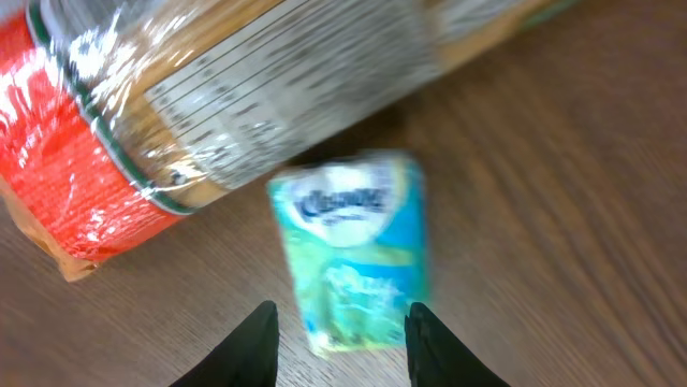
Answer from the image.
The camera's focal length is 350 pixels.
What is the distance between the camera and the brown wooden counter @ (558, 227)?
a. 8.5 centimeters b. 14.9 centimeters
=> b.
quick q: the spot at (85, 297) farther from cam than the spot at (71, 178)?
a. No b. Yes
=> b.
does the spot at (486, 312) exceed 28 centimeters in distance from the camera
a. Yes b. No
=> b.
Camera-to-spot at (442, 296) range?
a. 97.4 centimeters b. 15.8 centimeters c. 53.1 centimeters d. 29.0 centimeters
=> b.
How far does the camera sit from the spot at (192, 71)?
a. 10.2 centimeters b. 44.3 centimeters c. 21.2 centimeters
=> a.
